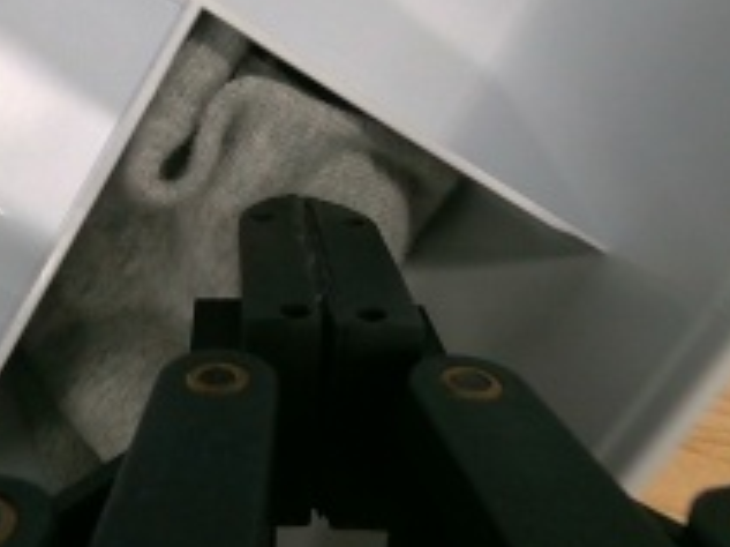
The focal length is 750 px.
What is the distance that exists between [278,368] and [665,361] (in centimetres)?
4.3

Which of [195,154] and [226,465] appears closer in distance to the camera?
[226,465]

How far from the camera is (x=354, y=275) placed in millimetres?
86

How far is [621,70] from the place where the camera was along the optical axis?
0.387 feet

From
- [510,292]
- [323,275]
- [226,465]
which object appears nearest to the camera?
[226,465]

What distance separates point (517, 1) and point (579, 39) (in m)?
0.019

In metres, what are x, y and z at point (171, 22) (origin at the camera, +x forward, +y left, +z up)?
(0.130, 0.035, 0.045)

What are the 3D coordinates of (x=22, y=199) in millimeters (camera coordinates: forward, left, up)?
(133, 64, 14)

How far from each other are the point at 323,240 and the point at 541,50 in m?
0.069

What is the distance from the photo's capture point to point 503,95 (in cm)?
14.3

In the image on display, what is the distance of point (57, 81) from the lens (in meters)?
0.128

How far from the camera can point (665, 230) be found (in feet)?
0.318

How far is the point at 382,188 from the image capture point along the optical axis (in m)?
0.121

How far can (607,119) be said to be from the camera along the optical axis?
11.6 centimetres

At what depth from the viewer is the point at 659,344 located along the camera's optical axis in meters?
0.090

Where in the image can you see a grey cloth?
(198,219)

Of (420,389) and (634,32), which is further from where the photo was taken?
(634,32)
